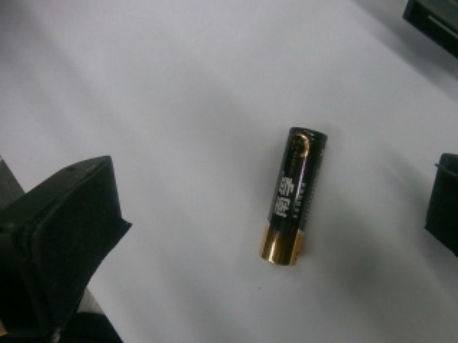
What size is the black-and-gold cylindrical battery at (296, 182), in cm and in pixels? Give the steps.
True size ≈ 4.9 cm
Endpoints: (277, 264), (309, 130)
Apparent size = √((309 - 277)² + (264 - 130)²) = 138 px
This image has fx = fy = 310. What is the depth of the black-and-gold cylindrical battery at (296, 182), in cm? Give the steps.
Distance from the camera = focal length · true size / apparent size = 310 · 4.9 / 138 = 11.0 cm
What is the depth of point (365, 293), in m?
0.113
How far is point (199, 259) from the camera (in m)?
0.134
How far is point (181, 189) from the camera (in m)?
0.138
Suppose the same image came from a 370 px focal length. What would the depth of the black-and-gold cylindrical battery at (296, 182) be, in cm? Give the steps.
Distance from the camera = focal length · true size / apparent size = 370 · 4.9 / 138 = 13.1 cm
